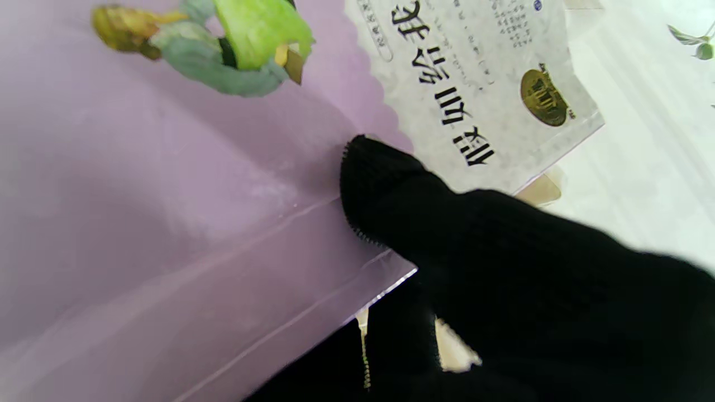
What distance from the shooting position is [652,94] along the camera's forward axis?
59.9cm

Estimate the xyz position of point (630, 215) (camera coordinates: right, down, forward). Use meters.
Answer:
(0.469, 0.024, 0.497)

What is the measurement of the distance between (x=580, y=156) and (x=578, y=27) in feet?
0.95

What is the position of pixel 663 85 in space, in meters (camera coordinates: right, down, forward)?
(0.653, -0.238, 0.615)

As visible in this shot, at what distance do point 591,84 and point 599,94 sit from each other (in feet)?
0.08

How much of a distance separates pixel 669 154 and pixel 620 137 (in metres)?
0.11

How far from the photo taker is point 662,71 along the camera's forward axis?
0.63 metres

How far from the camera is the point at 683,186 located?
0.55 meters

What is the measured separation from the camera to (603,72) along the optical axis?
58.3 centimetres

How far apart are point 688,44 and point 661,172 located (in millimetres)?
379

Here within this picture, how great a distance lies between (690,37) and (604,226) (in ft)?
1.87

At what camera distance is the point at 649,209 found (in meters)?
0.51

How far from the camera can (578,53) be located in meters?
0.58

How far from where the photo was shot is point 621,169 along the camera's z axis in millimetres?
523

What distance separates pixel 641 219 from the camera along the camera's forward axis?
49.9 cm

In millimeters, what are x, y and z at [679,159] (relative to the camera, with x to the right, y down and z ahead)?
(629, -77, 563)

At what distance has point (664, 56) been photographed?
0.64m
